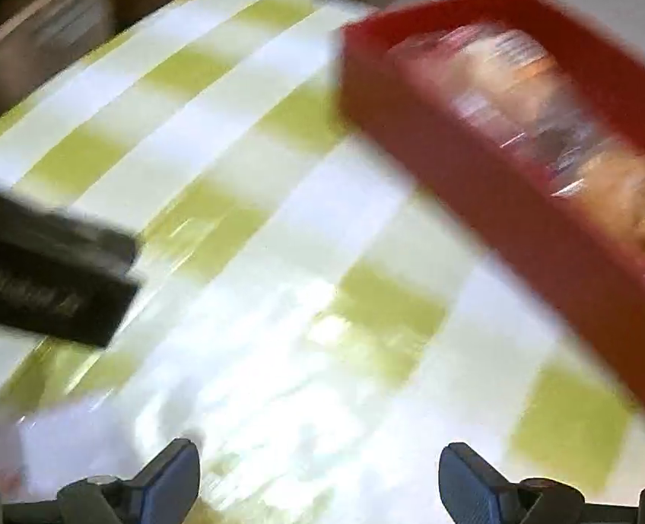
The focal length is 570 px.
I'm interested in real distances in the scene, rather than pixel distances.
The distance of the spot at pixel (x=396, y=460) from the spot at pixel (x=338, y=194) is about 16 centimeters.
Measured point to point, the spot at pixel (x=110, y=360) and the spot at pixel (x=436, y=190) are 19 centimeters apart.
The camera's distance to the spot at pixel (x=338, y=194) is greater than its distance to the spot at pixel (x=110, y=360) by 6 centimeters.
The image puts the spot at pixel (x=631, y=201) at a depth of 29 centimeters.
